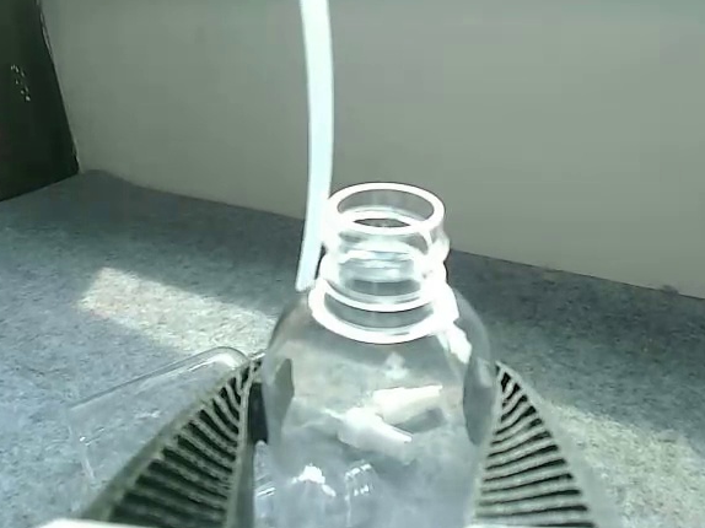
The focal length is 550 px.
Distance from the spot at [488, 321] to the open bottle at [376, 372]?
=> 30.8 centimetres
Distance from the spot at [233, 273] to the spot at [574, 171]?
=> 29.3 centimetres
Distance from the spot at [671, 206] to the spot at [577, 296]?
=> 9.3 centimetres
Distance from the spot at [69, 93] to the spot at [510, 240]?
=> 56.3 centimetres
